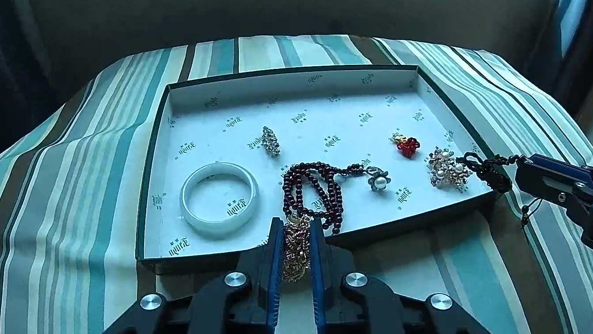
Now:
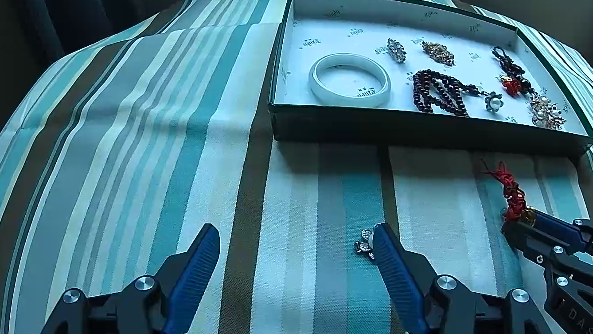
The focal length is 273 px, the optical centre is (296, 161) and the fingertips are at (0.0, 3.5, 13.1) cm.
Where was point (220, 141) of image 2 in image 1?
[116, 278]
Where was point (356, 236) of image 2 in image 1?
out of view
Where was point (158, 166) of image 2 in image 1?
[76, 305]
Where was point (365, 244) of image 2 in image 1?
out of view
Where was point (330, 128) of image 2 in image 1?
[195, 266]
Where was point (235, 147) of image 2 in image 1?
[127, 284]
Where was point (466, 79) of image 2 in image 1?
[348, 159]
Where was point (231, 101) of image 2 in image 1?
[118, 233]
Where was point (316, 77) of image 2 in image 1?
[185, 202]
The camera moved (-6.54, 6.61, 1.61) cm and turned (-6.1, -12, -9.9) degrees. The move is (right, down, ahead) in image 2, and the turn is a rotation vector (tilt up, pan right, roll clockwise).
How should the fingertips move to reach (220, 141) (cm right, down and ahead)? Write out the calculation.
Same point in image 1: (116, 278)
Lens distortion: too large to triangulate
Estimated depth ≈ 19.3 cm
Right of the camera ≈ -5.5 cm
Down from the camera ≈ -1.5 cm
Offset = (right, down, depth) − fingertips = (-5.5, -1.5, 19.3) − (0.0, 3.5, 13.1) = (-5.5, -5.0, 6.2) cm
Is that point where the fingertips would close? no
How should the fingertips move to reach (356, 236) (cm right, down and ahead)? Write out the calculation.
Same point in image 1: out of view, so can't triangulate
Estimated depth ≈ 15.2 cm
Right of the camera ≈ 3.5 cm
Down from the camera ≈ 4.3 cm
Offset = (right, down, depth) − fingertips = (3.5, 4.3, 15.2) − (0.0, 3.5, 13.1) = (3.5, 0.8, 2.1) cm
Is that point where the fingertips would close? no
